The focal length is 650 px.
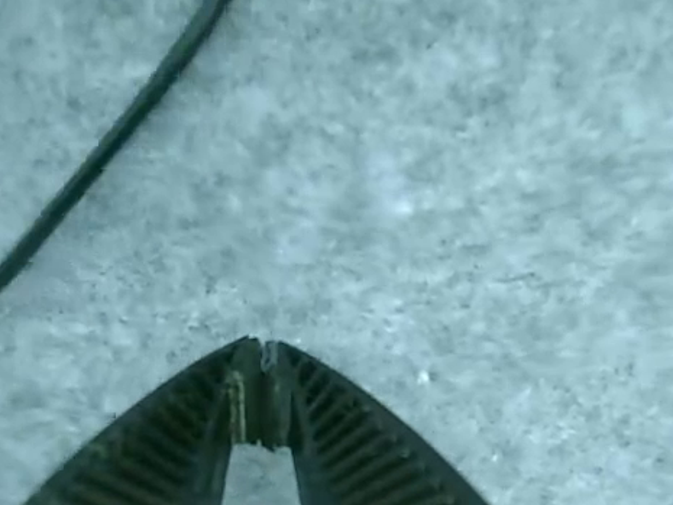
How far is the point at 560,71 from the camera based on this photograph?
121 millimetres

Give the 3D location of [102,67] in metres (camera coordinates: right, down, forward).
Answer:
(-0.045, -0.035, 0.123)

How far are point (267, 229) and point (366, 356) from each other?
3.3cm

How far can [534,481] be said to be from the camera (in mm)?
140

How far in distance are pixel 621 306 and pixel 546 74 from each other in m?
0.05

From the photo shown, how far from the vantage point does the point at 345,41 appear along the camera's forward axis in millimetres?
121

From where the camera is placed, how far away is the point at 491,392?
0.446ft

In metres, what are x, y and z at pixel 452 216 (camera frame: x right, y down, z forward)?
(0.023, -0.007, 0.128)

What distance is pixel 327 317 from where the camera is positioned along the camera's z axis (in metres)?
0.13

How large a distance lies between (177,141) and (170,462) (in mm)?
61

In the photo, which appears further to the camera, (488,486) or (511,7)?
(488,486)

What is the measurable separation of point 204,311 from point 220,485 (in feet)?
0.14

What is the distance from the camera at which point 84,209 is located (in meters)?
0.13

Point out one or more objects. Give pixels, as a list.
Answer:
- black cord [109,152]

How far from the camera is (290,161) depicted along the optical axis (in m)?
0.13

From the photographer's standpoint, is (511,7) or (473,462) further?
(473,462)

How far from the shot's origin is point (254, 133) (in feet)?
0.41
